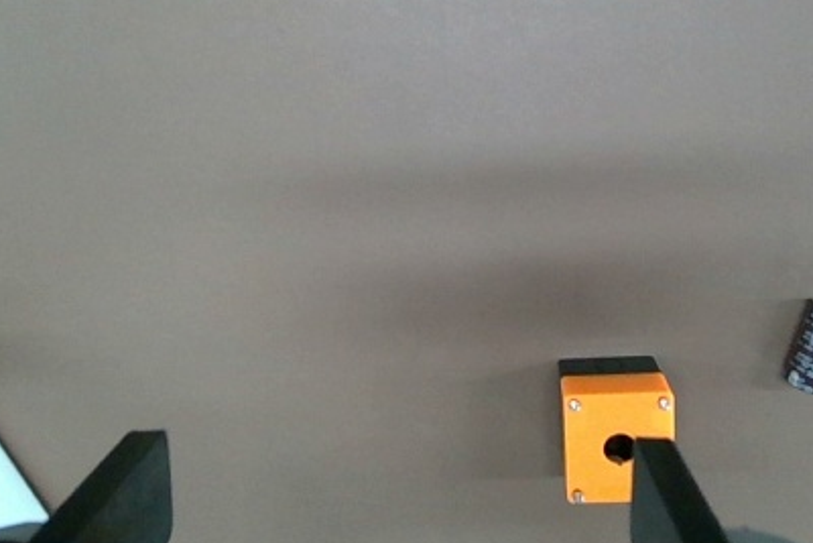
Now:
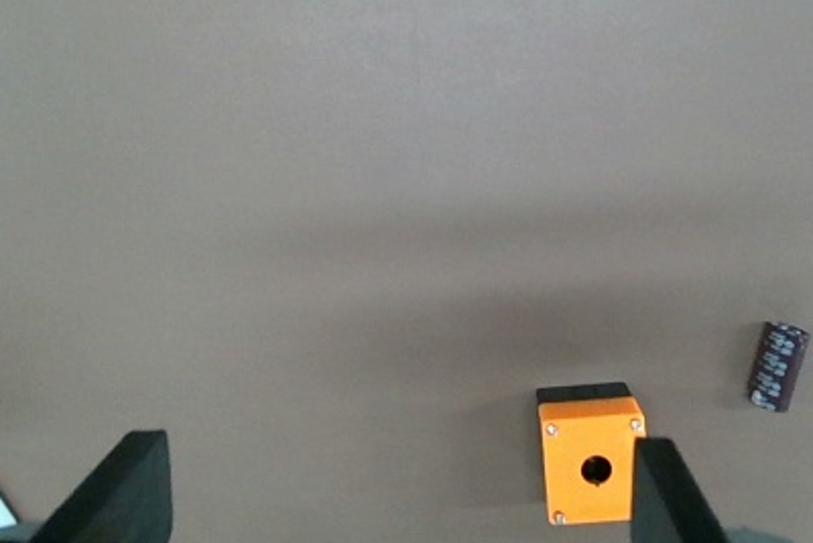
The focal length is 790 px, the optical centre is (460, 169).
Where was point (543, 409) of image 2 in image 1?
[566, 382]
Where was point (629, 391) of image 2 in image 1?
[657, 366]
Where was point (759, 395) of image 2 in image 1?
[796, 376]
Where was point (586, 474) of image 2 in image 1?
[608, 452]
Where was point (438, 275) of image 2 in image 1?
[458, 237]
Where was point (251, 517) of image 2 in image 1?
[257, 479]
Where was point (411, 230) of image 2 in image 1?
[432, 188]
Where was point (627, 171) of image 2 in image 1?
[666, 132]
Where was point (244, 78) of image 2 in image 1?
[258, 20]
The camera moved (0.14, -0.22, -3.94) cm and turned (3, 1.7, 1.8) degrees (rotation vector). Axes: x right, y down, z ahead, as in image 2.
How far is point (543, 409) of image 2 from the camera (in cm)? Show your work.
In image 1: (566, 382)
Lens distortion: small
Corrected for the turn = (566, 382) rotated by (-3, -1.7, -1.8) degrees = (551, 423)
Parallax in y = 423 - 409 = 14 px
Pixels from centre = 423 - 169 = 254 px
Depth = (focal length · move down - pixels from centre · move ahead) / parallax = (790 · (-0.22) - 254 · (-3.94)) / 14 = (-173.8 - (-1000.76)) / 14 = 826.96 / 14 = 59.1 cm
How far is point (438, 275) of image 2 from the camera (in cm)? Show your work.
In image 1: (458, 237)
Lens distortion: small
Corrected for the turn = (458, 237) rotated by (-3, -1.7, -1.8) degrees = (437, 279)
Parallax in y = 279 - 275 = 4 px, too small to triangulate
Depth by eye ≈ 60.3 cm
